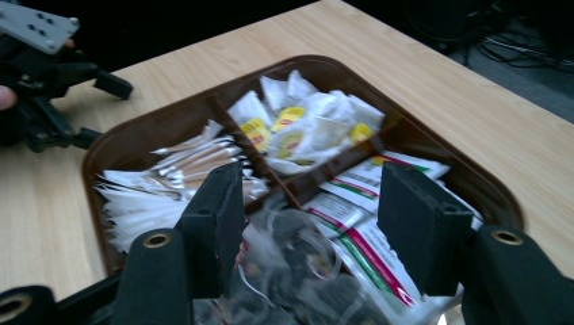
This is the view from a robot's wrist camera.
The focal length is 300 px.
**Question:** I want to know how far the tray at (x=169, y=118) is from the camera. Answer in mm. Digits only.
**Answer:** 274

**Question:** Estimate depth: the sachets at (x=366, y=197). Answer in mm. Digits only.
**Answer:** 217

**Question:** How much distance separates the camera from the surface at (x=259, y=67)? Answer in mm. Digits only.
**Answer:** 410

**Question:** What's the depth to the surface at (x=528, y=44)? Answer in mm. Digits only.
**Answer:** 1577

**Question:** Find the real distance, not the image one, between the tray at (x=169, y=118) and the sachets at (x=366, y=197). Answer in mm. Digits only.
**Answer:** 189

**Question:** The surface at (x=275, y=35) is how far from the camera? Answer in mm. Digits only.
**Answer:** 462

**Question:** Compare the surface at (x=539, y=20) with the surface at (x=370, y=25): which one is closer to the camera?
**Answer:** surface at (x=370, y=25)

